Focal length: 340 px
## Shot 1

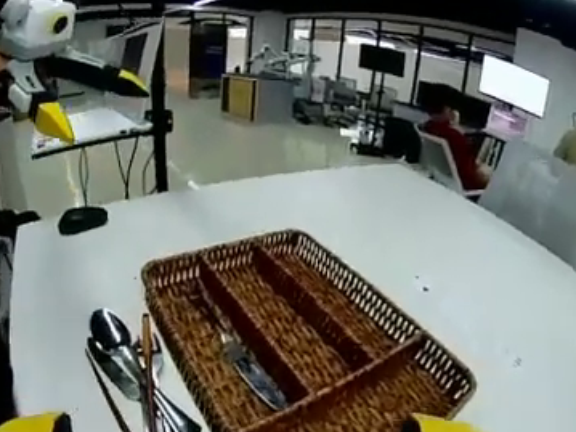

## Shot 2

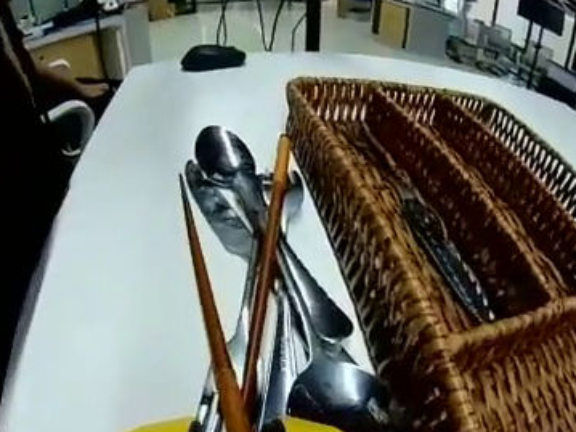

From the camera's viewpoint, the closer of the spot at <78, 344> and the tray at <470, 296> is the spot at <78, 344>.
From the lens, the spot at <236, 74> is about 0.45 m away.
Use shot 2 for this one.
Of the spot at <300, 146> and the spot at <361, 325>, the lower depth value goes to the spot at <361, 325>.
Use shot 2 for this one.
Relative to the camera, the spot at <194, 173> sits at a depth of 0.25 m.
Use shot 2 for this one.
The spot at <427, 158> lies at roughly 0.23 m from the camera.
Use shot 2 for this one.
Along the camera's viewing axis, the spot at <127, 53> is 1.73 m out.
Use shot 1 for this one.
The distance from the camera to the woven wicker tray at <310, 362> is 0.35 m.
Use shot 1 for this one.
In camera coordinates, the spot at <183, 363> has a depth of 0.30 m.
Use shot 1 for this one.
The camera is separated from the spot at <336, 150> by 4.42 m.
